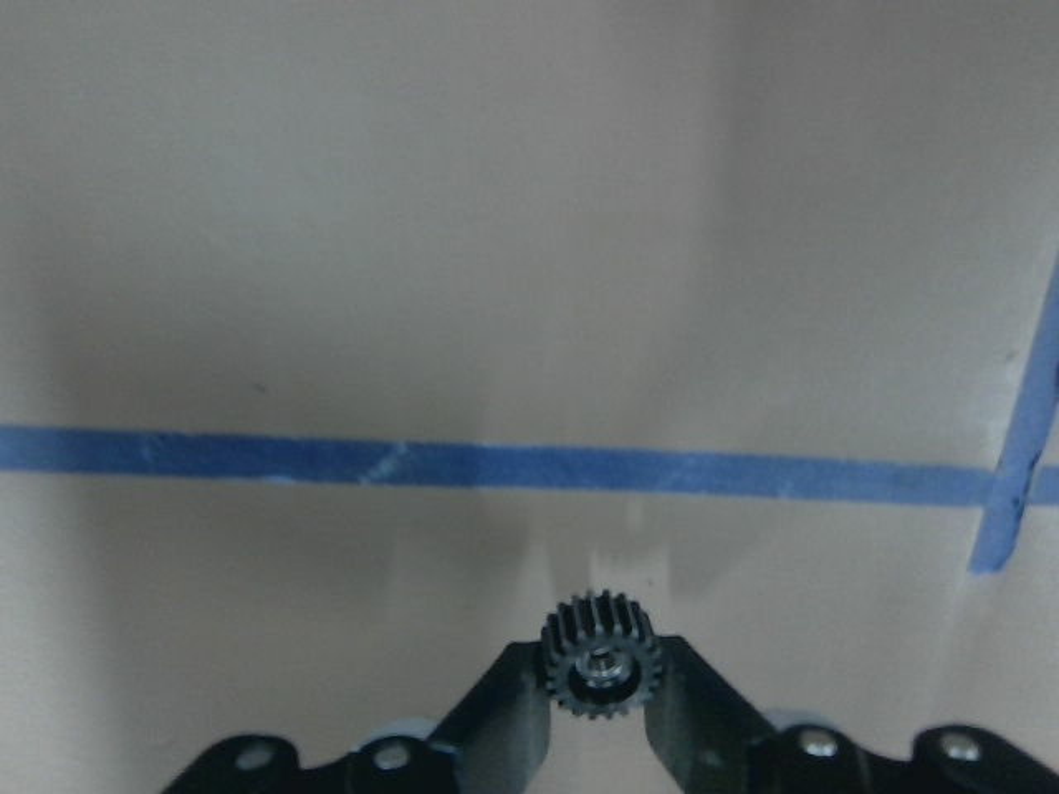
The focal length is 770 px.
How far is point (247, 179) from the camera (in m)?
0.14
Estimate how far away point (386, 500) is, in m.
0.16
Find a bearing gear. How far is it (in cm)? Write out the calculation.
Location: (601, 649)
Edge pixels: (543, 661), (660, 646)
Apparent size = sqrt((660 - 543)^2 + (661 - 646)^2) = 118 px
True size: about 2.1 cm
Distance from the camera = focal length * true size / apparent size = 770 * 2.1 / 118 = 13.7 cm
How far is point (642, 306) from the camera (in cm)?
15.3
